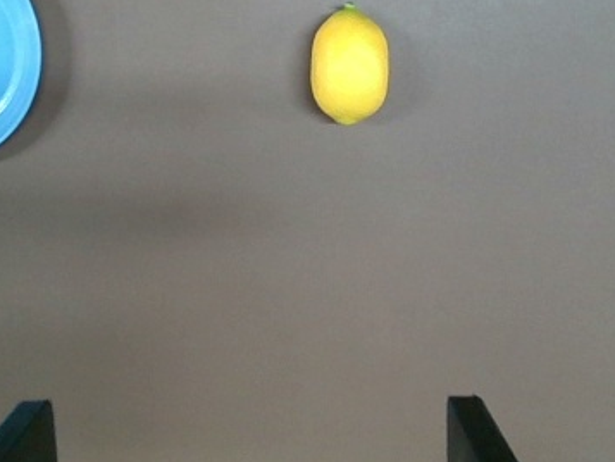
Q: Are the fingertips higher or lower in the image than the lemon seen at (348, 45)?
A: Lower.
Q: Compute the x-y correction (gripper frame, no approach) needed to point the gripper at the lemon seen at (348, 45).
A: Right: 5.2 cm, up: 10.9 cm.
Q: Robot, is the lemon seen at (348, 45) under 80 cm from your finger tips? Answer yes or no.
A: Yes.
